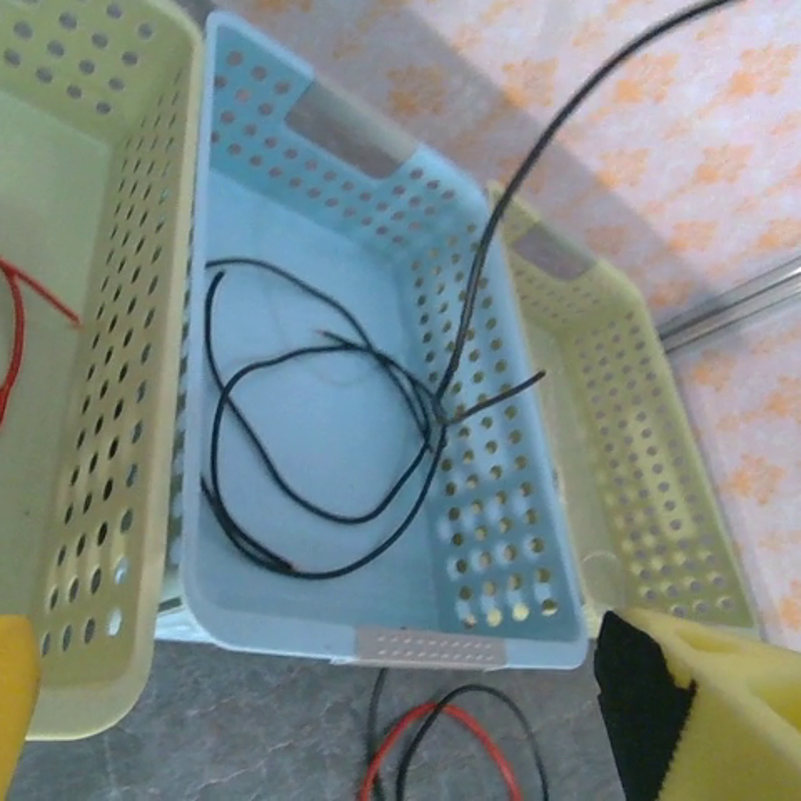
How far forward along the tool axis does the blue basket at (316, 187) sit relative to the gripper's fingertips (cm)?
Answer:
35.3 cm.
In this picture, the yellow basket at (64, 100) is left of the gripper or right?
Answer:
Left.
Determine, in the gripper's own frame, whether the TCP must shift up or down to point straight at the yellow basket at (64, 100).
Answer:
Up.
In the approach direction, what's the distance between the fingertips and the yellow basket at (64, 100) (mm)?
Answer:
281 mm.
